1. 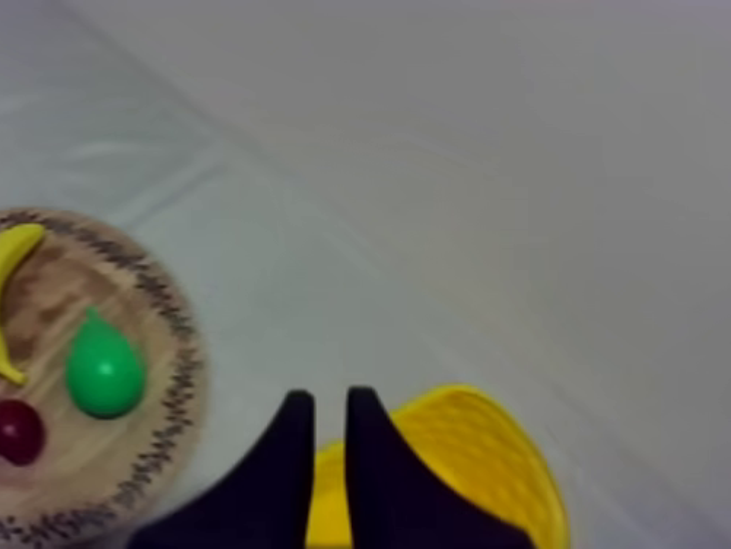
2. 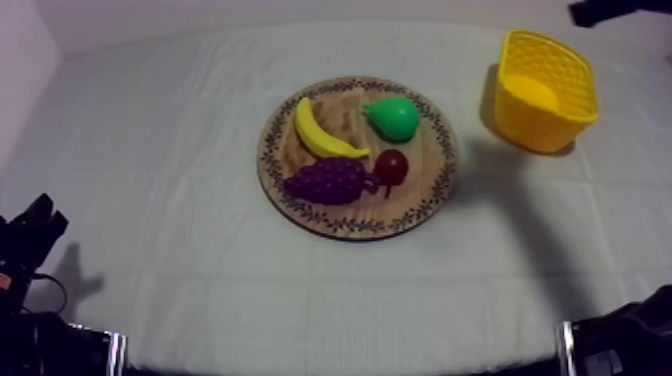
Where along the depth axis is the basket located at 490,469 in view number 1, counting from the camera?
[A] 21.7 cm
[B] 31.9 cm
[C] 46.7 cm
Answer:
[C] 46.7 cm
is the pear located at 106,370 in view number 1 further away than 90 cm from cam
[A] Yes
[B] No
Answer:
[B] No
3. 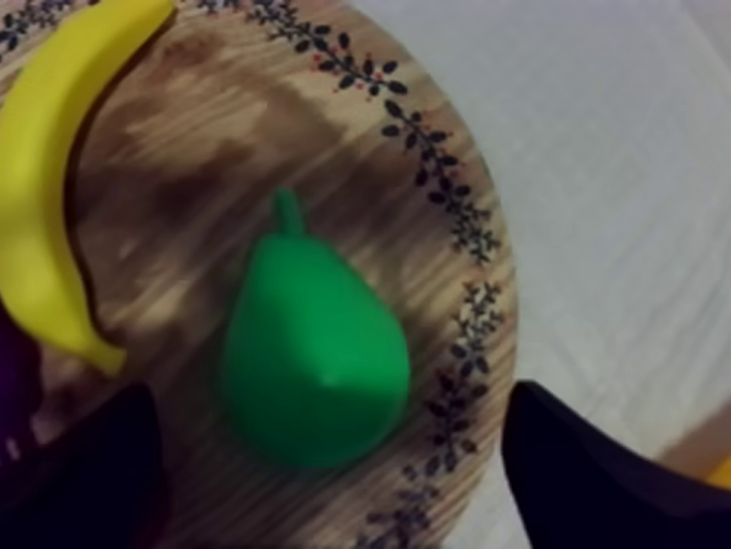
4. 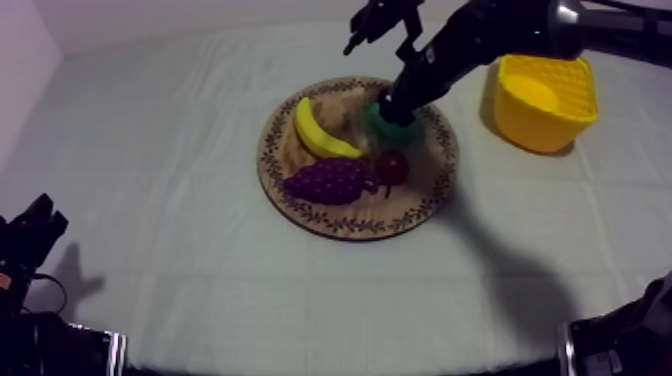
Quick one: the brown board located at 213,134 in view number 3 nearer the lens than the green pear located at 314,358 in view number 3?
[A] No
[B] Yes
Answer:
[A] No
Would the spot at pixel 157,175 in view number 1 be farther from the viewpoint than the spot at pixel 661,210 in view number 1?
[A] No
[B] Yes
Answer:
[B] Yes
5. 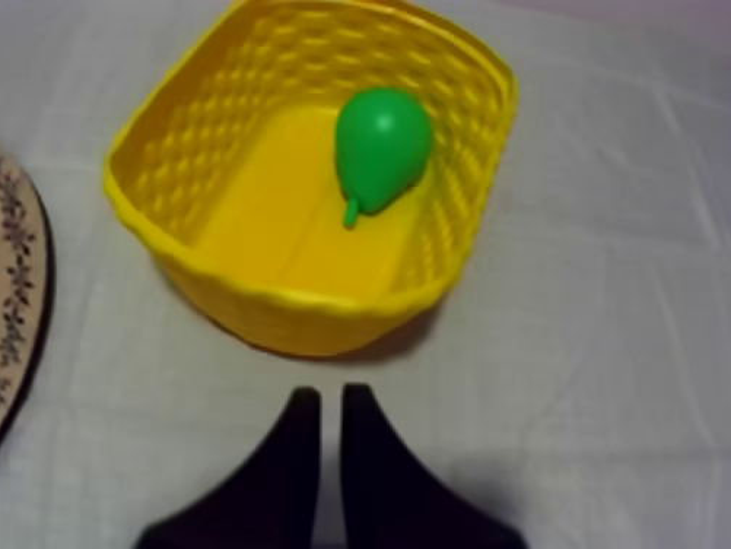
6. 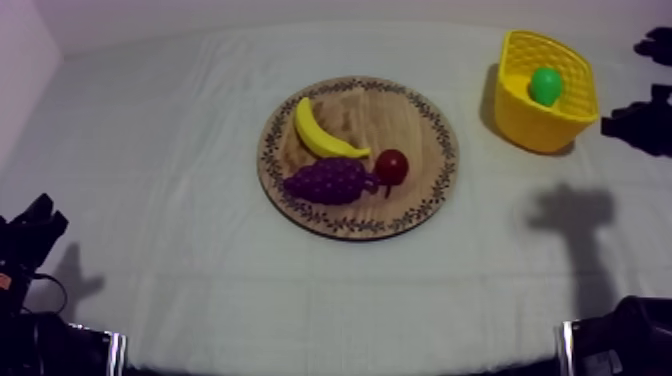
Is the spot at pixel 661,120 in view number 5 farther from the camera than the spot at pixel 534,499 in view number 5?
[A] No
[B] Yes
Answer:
[B] Yes
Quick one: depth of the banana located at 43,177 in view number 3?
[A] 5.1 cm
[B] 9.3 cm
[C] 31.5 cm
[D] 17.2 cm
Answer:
[D] 17.2 cm
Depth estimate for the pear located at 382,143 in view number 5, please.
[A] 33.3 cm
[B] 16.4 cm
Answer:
[A] 33.3 cm
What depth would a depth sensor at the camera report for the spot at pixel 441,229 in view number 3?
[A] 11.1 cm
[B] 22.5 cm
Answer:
[B] 22.5 cm
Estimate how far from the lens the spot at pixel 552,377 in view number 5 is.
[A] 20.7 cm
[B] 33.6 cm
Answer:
[B] 33.6 cm
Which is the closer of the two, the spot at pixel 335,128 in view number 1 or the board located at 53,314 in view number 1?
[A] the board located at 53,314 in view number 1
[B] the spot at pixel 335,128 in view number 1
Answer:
[A] the board located at 53,314 in view number 1
